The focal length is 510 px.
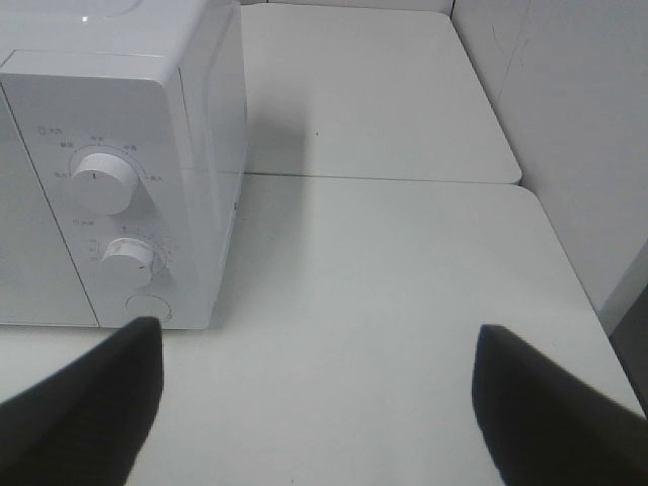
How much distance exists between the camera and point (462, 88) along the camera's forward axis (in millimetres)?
828

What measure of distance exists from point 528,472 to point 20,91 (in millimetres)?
309

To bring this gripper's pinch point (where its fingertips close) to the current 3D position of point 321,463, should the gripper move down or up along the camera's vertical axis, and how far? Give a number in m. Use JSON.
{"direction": "down", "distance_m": 0.146}

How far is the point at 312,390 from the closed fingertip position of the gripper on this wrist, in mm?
319

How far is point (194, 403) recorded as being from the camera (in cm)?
40.8

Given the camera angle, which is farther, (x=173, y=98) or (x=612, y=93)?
(x=612, y=93)

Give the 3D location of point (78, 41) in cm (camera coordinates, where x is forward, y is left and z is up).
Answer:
(31.4, 15.1, 11.3)

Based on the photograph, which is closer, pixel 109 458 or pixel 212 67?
pixel 109 458

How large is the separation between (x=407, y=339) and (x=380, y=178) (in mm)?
243

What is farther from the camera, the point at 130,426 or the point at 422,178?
the point at 422,178

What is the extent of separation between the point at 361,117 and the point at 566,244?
0.334 m

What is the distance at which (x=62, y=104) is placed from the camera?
294 millimetres

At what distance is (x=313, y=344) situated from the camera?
17.86 inches

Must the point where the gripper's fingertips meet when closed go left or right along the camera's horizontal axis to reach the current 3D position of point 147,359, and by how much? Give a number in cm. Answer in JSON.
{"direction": "left", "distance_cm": 3.7}

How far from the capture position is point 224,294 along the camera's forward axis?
49.2 centimetres

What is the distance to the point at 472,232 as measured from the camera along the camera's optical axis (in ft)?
1.890

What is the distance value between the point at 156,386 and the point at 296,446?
0.304m

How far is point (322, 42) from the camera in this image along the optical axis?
0.933 m

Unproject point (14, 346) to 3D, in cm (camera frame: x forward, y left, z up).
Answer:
(43.9, 26.6, -10.5)

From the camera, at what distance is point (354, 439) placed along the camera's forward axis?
39.2cm

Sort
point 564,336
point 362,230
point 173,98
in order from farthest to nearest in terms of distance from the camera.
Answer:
1. point 362,230
2. point 564,336
3. point 173,98

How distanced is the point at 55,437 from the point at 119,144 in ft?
0.883

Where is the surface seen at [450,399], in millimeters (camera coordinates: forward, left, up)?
(421, -104, -145)

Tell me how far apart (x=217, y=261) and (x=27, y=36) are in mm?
224

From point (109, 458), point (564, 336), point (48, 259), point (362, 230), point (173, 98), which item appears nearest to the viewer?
point (109, 458)

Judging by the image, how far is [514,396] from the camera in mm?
102

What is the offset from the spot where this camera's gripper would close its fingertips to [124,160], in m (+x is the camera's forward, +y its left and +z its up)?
(0.199, 0.126, 0.071)
